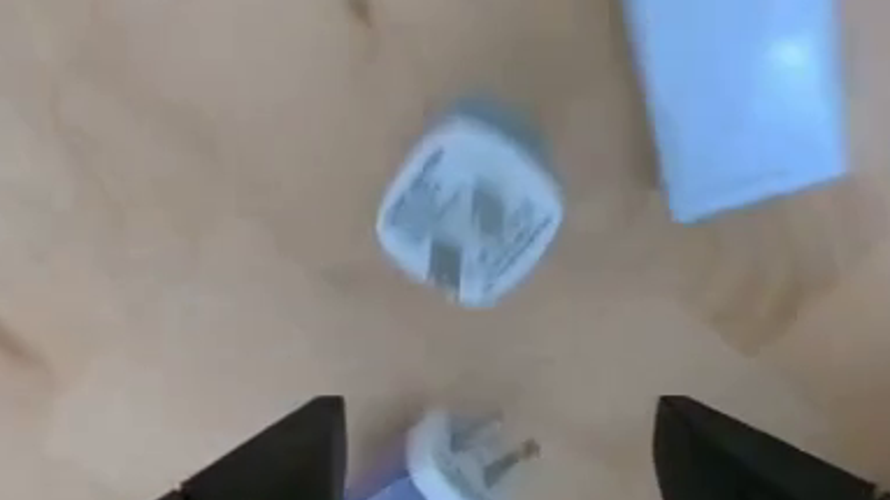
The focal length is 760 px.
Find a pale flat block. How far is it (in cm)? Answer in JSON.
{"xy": [730, 36], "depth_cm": 14.2}
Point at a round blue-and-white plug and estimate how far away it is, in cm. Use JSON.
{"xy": [470, 212], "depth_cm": 14.4}
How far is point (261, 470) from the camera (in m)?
0.08
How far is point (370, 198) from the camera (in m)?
0.18
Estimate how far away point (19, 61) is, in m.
0.17
